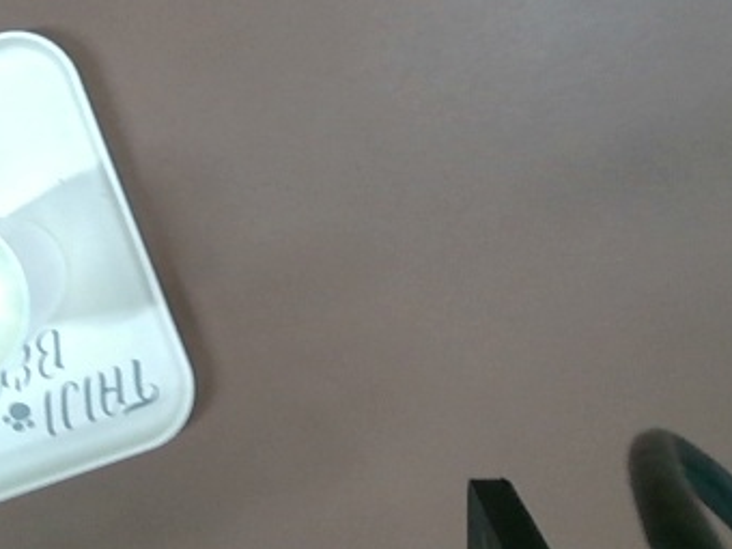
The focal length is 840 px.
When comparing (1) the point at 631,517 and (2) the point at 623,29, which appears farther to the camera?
(1) the point at 631,517

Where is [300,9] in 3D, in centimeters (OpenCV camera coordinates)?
(-3.2, -13.0, 39.9)

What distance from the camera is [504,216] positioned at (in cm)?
41.8

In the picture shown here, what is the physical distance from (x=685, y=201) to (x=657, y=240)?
0.075ft

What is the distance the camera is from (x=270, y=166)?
41.1 centimetres

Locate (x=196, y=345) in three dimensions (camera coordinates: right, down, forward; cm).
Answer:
(-8.7, 3.6, 42.4)

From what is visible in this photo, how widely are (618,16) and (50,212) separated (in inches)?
11.70

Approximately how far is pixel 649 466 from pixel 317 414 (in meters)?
0.296

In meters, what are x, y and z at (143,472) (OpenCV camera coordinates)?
(-0.116, 0.102, 0.433)

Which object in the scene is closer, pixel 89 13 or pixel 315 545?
pixel 89 13

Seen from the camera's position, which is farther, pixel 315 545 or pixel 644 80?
pixel 315 545

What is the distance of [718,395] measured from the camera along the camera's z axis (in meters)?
0.434

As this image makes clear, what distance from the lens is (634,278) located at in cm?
42.4

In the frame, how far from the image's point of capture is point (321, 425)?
1.417ft

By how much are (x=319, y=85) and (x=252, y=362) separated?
14.4 cm

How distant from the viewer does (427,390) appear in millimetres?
430

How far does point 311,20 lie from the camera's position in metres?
0.400

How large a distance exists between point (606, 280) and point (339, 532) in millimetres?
185

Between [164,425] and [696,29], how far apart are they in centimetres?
32.5

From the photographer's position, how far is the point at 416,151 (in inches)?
16.22

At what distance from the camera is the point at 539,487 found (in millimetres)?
439
